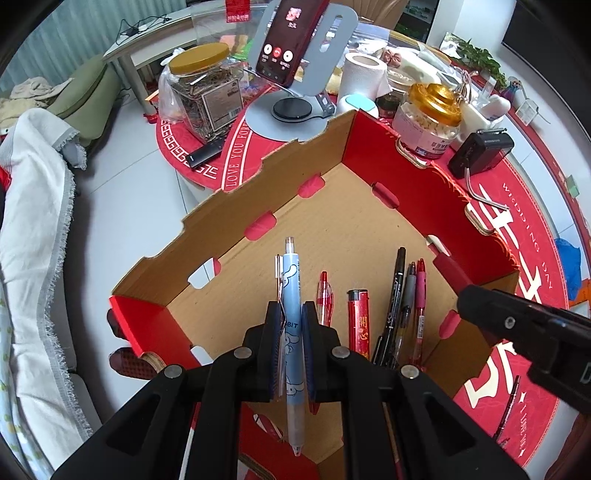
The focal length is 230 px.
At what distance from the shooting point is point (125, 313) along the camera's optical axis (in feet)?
0.437

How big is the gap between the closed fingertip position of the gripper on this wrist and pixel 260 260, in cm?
11.1

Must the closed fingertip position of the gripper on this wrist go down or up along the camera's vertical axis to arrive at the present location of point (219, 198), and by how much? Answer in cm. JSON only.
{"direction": "up", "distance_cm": 7.6}

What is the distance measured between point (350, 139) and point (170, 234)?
2.345 ft

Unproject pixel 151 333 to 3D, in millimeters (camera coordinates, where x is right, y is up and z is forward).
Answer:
(-111, -66, 149)

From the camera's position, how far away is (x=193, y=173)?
37.3cm

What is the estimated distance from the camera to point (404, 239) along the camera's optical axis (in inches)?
9.52

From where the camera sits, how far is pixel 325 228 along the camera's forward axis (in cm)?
24.6

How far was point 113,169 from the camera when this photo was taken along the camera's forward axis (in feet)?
2.764

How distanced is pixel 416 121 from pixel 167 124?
525mm

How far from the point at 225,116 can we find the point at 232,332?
364mm

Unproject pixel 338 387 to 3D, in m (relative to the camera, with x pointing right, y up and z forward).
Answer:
(0.016, -0.047, 0.067)

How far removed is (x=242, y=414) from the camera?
0.534ft

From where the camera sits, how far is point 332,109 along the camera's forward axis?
0.283 meters

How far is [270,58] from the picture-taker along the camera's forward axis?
21.7 cm

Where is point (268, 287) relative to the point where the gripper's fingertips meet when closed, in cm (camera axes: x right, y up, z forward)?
(-2.2, -0.1, 9.4)

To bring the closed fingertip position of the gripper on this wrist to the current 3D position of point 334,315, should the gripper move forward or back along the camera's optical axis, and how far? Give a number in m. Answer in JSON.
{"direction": "forward", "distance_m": 0.084}

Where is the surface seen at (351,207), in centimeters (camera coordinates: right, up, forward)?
(7.2, 5.2, 25.5)

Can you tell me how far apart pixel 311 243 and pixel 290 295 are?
12.5 centimetres

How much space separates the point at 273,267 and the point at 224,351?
0.100 metres

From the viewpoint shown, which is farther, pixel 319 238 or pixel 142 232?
pixel 142 232

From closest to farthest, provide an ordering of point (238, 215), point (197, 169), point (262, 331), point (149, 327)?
point (262, 331)
point (149, 327)
point (238, 215)
point (197, 169)

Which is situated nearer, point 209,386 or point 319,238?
point 209,386

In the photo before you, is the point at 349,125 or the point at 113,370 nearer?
the point at 349,125

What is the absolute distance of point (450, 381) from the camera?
0.445ft

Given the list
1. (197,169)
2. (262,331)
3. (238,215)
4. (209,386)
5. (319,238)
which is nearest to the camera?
(209,386)

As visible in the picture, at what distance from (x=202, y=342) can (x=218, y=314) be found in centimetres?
3.4
